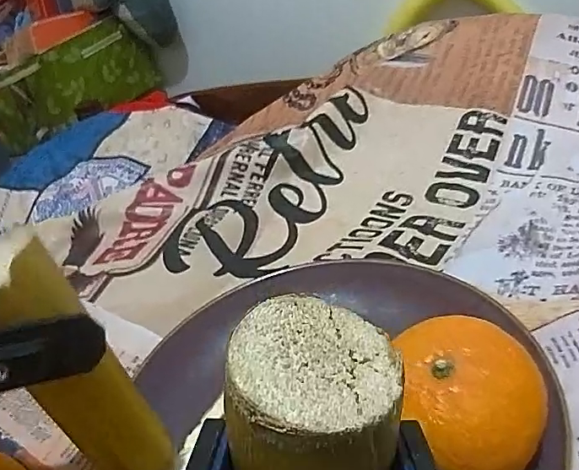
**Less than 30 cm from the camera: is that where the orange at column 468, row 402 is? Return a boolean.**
true

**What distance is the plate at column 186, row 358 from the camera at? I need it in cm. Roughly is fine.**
25

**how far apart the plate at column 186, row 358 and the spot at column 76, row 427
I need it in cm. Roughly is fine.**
9

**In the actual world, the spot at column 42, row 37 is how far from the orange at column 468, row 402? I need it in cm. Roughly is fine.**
155

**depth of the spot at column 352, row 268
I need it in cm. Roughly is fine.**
26

